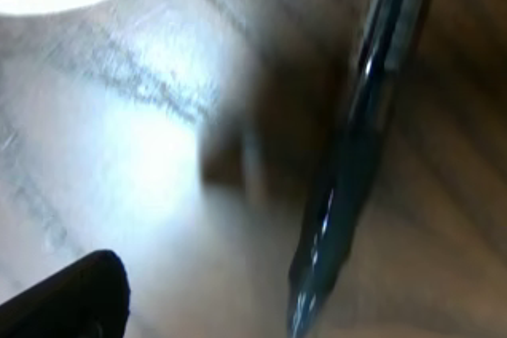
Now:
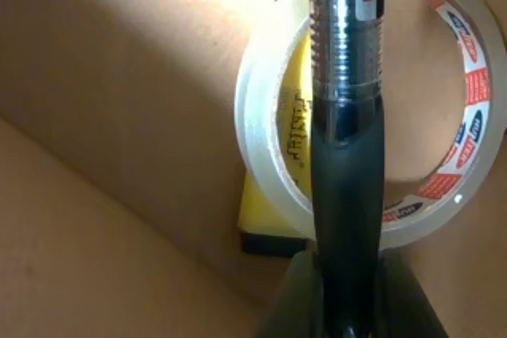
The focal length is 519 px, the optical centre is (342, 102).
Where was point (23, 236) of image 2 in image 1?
out of view
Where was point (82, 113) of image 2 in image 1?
out of view
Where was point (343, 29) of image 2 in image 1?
moved
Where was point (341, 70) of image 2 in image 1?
moved
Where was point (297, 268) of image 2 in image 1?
on the gripper
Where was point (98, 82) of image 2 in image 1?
out of view
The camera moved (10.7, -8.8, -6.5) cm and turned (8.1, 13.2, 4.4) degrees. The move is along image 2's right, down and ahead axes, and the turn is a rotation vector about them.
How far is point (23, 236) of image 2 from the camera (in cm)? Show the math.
Match in image 1: out of view, so can't triangulate
Depth by eye ≈ 12.2 cm
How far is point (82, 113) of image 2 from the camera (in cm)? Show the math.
Match in image 1: out of view, so can't triangulate
Depth by eye ≈ 16.5 cm
